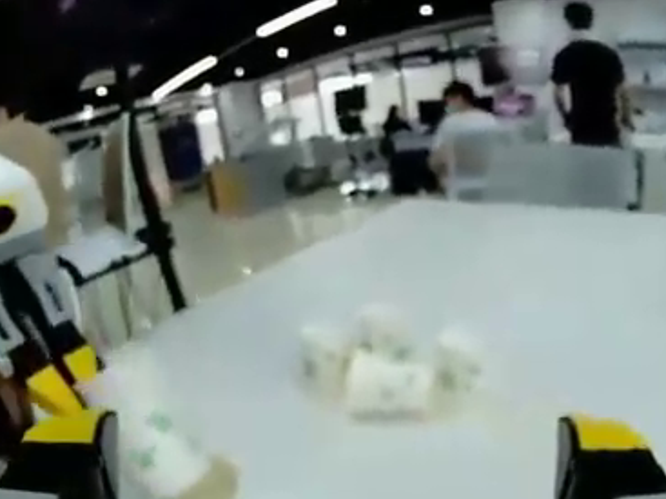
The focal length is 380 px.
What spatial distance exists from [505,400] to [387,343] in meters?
0.145

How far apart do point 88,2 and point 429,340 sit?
82.9 centimetres

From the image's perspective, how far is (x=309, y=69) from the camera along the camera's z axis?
5.375 m

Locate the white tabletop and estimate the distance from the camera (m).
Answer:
[641, 352], 0.349 m

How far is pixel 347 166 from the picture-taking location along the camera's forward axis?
559.6 centimetres

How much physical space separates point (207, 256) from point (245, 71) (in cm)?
315.1

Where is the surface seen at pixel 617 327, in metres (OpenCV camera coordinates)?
(0.386, 0.106, 0.410)

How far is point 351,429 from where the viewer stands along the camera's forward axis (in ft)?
1.205

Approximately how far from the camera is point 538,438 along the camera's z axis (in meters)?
0.295

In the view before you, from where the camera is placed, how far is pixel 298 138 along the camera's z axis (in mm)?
5539

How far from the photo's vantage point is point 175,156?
17.907ft

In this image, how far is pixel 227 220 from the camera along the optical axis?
5.317 m

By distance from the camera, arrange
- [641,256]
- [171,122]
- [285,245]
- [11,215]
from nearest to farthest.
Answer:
[11,215], [641,256], [285,245], [171,122]

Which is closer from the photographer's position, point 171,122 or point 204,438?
point 204,438

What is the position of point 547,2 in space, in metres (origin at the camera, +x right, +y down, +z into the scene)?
(2.723, -3.148, 3.595)

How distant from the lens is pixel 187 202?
565.6 centimetres

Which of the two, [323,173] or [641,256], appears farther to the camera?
[323,173]

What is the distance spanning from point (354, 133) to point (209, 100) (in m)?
2.278
